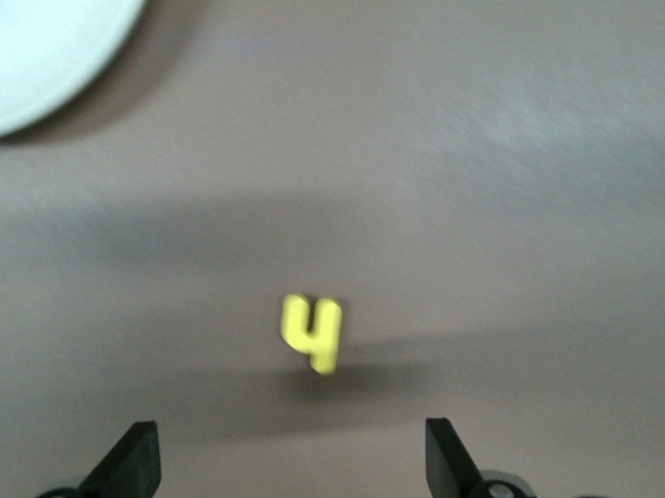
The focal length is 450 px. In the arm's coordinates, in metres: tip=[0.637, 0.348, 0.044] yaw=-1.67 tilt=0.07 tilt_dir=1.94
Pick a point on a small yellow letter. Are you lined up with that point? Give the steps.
Small yellow letter: at (318, 344)
Where the gripper would land: (304, 376)
Error right in the image: about 0.007 m
Error up in the image: about 0.019 m
Image right, in the arm's axes = (cos(yaw), sin(yaw)) = (cos(-1.67), sin(-1.67)) = (-0.099, -0.995)
Image up, in the arm's axes = (-sin(yaw), cos(yaw)) = (0.995, -0.099)
Move = error right * image right + error up * image up = 0.007 * (-0.099, -0.995) + 0.019 * (0.995, -0.099) = (0.018, -0.009) m
Goal = tip + move = (0.637, 0.348) + (0.018, -0.009) = (0.655, 0.339) m
Length of the move = sqrt(0.018^2 + (-0.009)^2) = 0.02012 m
Lined up (within 0.02 m)? 0.02012 >= 0.02, so no
